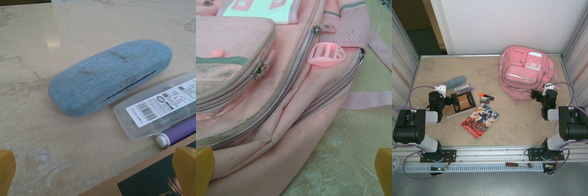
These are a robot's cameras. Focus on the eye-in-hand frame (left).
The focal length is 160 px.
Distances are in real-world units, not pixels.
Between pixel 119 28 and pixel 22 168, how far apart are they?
264 mm

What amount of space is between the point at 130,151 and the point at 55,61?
164 millimetres

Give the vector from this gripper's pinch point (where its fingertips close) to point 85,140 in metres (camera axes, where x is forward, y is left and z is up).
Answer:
(0.067, 0.010, -0.009)

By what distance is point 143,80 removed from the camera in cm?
18.6

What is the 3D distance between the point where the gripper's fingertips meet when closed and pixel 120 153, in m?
0.067

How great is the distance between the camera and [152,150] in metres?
0.155

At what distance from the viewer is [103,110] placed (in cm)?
18.2

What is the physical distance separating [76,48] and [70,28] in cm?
6.6

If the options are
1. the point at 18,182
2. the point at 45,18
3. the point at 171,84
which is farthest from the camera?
the point at 45,18

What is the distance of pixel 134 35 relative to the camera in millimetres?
274

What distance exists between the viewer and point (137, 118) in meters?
0.155

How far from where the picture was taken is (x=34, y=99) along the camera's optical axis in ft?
0.631

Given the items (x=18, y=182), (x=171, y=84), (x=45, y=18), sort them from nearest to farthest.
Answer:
1. (x=18, y=182)
2. (x=171, y=84)
3. (x=45, y=18)

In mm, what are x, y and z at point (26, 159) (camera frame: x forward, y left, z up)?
(149, 68, -59)

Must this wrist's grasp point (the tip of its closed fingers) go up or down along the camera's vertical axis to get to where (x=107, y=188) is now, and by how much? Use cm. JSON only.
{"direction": "down", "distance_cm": 3.6}

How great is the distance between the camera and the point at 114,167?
14.6cm

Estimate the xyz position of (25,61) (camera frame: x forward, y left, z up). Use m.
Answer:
(0.236, 0.109, 0.056)

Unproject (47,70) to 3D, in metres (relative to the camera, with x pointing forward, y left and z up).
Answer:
(0.223, 0.072, 0.039)

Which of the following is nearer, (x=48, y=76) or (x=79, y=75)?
(x=79, y=75)

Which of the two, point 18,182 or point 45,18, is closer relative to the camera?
point 18,182

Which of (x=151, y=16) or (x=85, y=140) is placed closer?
(x=85, y=140)

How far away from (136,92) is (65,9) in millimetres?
263

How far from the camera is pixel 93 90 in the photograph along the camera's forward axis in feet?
0.511

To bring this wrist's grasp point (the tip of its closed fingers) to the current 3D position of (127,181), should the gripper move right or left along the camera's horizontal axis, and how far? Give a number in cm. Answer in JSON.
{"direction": "right", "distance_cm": 2.6}

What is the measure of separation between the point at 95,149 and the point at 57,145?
0.038m

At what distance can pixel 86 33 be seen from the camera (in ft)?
0.920

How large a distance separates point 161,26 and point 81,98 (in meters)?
0.232
